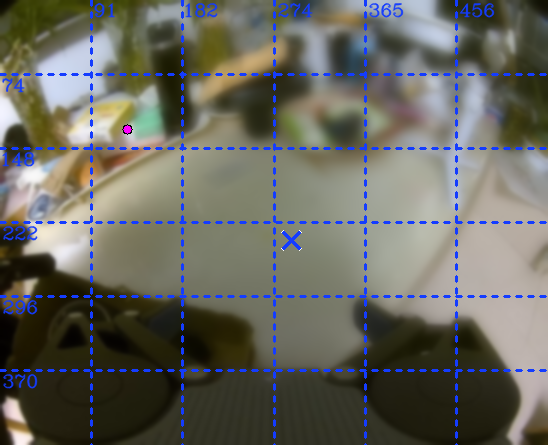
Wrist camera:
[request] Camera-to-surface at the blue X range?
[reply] 30.8 centimetres
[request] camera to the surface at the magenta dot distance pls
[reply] 38.6 centimetres
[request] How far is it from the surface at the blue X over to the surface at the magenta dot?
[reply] 36.1 centimetres
